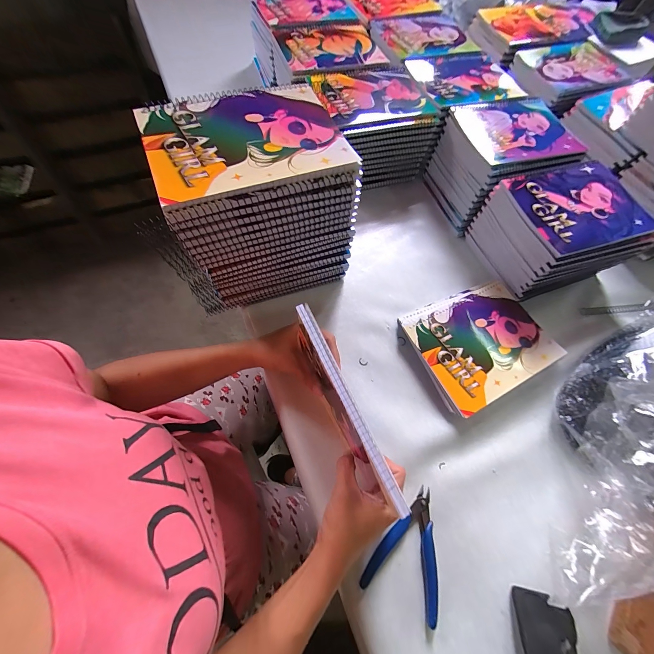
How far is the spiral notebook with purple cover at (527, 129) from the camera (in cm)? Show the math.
Edges: (452, 110), (585, 151)
Physical size ≈ 24.7 cm
Size in the image = √((585 − 452)² + (151 − 110)²) = 139 px
Focal length ≈ 280 px
Distance = focal length × physical size ÷ size in the image = 280 × 24.7 ÷ 139 = 49.8 cm
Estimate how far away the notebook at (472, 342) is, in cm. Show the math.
Edges: (427, 373), (526, 310)
Physical size ≈ 17.9 cm
Size in the image = √((526 − 427)² + (373 − 310)²) = 117 px
Distance = focal length × physical size ÷ size in the image = 280 × 17.9 ÷ 117 = 42.8 cm
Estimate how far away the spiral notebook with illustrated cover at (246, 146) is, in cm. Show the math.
Edges: (146, 159), (332, 119)
Physical size ≈ 19.7 cm
Size in the image = √((332 − 146)² + (159 − 119)²) = 190 px
Distance = focal length × physical size ÷ size in the image = 280 × 19.7 ÷ 190 = 29.0 cm
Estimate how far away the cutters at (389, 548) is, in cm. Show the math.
Edges: (428, 488), (428, 628)
Physical size ≈ 16.2 cm
Size in the image = 628 − 488 = 140 px
Distance = focal length × physical size ÷ size in the image = 280 × 16.2 ÷ 140 = 32.4 cm
